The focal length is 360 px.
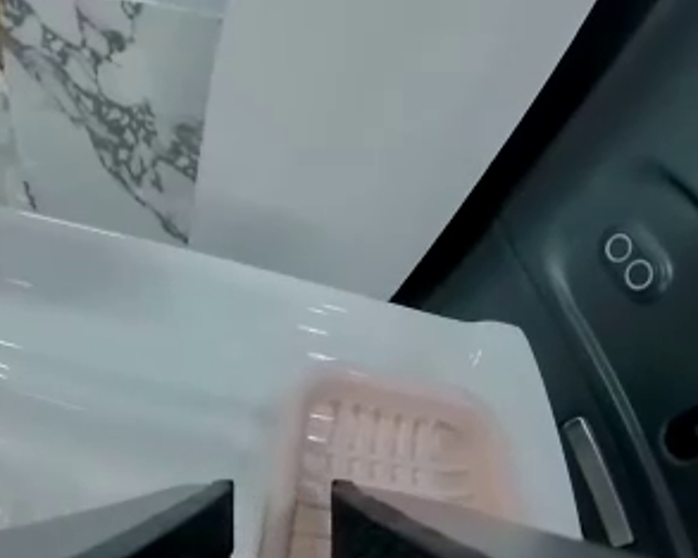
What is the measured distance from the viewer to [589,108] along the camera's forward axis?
0.906ft

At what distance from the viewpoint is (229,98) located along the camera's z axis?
25.5 cm

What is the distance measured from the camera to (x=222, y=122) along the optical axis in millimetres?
268

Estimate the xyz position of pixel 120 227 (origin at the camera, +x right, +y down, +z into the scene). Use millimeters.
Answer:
(-493, -120, 683)

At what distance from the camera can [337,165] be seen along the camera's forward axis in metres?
0.302

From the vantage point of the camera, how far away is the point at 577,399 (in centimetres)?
24.7

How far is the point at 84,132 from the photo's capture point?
52.4cm

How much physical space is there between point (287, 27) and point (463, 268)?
0.298 m

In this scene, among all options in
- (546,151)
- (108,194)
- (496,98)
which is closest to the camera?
(496,98)

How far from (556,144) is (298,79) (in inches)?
9.23

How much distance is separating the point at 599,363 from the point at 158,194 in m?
0.716

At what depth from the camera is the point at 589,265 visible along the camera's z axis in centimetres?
26.1

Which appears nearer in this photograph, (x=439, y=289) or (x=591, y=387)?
(x=591, y=387)

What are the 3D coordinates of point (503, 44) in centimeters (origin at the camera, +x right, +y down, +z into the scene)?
(11.6, -16.9, 23.4)

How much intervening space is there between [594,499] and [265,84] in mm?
388

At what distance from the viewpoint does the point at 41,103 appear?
18.58 inches

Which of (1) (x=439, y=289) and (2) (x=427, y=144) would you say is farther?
(1) (x=439, y=289)

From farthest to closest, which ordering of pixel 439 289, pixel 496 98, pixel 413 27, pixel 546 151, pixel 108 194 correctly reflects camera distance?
1. pixel 108 194
2. pixel 439 289
3. pixel 546 151
4. pixel 496 98
5. pixel 413 27

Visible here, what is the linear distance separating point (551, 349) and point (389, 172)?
0.650 feet

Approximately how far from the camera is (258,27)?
0.221 meters

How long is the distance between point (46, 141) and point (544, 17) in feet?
2.560

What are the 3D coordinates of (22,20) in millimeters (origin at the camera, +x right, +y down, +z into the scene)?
(-500, -438, 367)

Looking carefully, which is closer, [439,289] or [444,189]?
[444,189]
